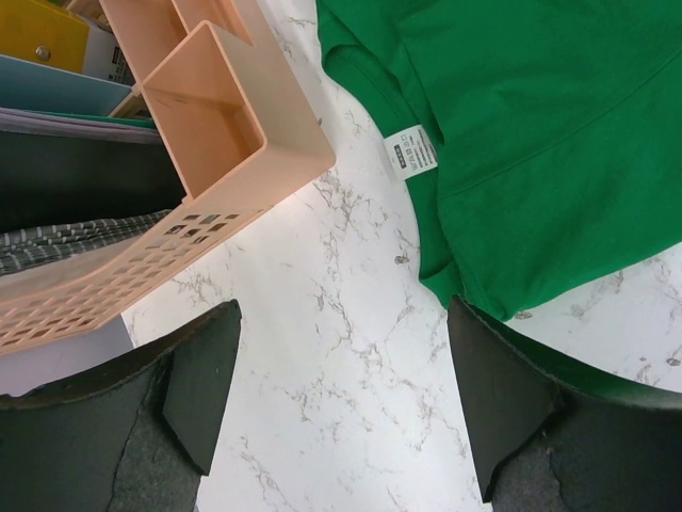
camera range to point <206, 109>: 29.9 cm.
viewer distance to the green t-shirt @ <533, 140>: 24.1 cm.
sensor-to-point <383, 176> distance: 29.1 cm.
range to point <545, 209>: 24.3 cm.
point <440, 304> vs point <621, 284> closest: Point <621, 284>.
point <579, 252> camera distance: 23.3 cm.
